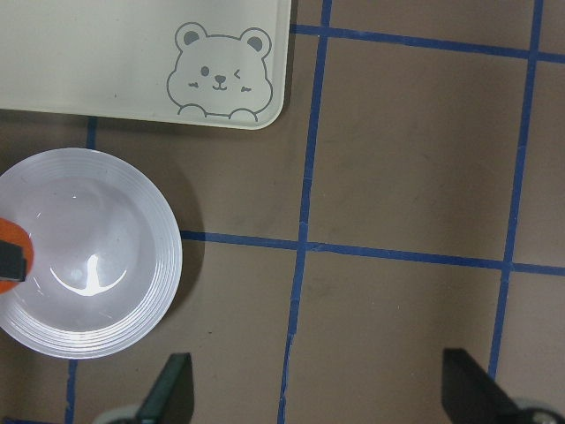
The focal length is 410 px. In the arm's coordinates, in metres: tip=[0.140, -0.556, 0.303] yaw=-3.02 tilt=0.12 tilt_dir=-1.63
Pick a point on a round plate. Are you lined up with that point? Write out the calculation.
Round plate: at (101, 284)
Where the gripper would land: (290, 264)
Offset right in the picture ≈ -0.212 m
Offset up in the picture ≈ -0.018 m
Picture right, in the arm's axes = (cos(yaw), sin(yaw)) = (cos(-3.02), sin(-3.02)) = (-0.993, -0.121)
Picture up, in the arm's axes = (-sin(yaw), cos(yaw)) = (0.121, -0.993)
Move = offset right × picture right + offset up × picture up = -0.212 × (-0.993, -0.121) + (-0.018) × (0.121, -0.993) = (0.208, 0.044) m
Target = tip + move = (0.140, -0.556) + (0.208, 0.044) = (0.348, -0.512) m
Distance to move = √(0.208² + 0.044²) = 0.213 m
Lined up (within 0.02 m)? 0.213 ≥ 0.02, so no
